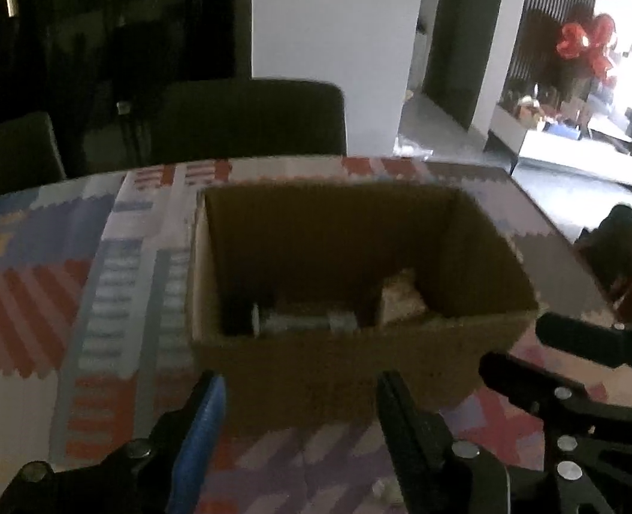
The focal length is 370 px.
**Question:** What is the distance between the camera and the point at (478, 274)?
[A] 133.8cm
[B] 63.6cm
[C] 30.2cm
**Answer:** [C] 30.2cm

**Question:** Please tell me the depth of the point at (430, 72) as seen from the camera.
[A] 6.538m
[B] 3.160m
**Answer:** [B] 3.160m

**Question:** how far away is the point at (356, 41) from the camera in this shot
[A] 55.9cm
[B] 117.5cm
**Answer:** [B] 117.5cm

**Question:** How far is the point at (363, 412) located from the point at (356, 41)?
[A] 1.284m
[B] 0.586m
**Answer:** [A] 1.284m

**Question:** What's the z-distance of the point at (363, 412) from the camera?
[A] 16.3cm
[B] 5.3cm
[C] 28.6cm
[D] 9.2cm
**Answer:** [C] 28.6cm

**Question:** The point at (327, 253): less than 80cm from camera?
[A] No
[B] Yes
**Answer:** [B] Yes

